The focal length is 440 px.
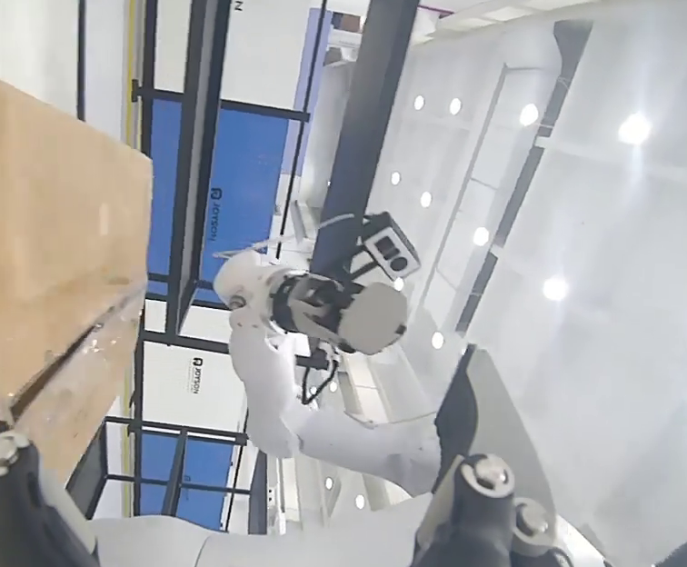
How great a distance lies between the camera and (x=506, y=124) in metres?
4.92

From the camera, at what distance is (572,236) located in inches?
171.44

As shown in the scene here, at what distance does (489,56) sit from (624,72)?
54.79 inches

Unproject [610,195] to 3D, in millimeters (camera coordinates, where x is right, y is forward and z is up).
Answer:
(2180, 4113, 711)

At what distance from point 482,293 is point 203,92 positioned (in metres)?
4.59

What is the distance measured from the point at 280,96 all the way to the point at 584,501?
13.559 feet

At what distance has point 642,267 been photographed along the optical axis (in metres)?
3.87

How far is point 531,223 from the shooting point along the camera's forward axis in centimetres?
468.7

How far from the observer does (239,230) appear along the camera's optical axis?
314.7cm

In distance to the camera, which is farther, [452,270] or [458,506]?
[452,270]

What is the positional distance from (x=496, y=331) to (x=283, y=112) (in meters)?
3.19

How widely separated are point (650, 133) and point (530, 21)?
166.2cm

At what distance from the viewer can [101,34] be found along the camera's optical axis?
2.24 m

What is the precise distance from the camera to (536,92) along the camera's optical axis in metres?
4.65

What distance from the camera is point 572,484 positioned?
13.450 ft

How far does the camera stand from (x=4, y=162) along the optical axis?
0.446 feet

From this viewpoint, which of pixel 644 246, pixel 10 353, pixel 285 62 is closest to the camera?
pixel 10 353

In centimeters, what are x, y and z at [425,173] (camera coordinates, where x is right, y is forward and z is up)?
(96.3, 571.0, 131.8)

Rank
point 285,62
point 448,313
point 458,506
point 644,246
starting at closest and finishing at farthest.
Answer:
point 458,506
point 285,62
point 644,246
point 448,313

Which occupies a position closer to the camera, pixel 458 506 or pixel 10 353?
pixel 458 506

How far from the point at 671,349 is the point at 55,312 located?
14.246ft

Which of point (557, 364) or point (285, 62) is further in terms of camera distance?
point (557, 364)

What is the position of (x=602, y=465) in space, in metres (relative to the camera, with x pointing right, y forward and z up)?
(2.174, 3.933, -1.537)
